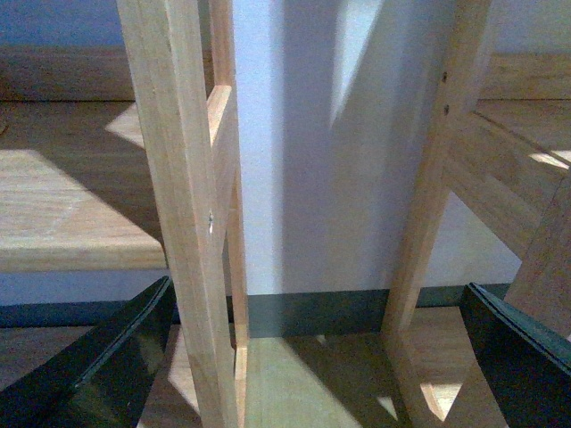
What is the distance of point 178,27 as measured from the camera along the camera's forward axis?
0.466ft

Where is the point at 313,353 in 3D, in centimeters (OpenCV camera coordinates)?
(5.3, 25.1, 66.3)

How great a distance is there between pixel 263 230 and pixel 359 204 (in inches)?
6.12

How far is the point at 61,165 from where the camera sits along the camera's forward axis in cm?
28.6

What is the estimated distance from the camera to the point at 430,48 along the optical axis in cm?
43.7

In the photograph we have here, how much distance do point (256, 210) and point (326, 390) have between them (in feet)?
1.09

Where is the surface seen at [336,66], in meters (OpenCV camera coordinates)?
(0.064, -0.190, 0.441)

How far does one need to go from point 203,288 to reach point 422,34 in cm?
40.9

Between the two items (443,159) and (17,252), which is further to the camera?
(443,159)

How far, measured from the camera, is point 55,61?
412 mm

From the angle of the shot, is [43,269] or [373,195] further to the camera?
[373,195]

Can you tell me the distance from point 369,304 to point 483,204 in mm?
343

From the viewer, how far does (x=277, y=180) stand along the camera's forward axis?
0.52 metres

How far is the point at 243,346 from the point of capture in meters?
0.64

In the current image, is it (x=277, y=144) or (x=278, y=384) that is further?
(x=278, y=384)

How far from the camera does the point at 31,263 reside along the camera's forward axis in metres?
0.20

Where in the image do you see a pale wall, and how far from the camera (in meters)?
[304, 135], 0.484 meters

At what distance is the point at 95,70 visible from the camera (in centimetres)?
41.5
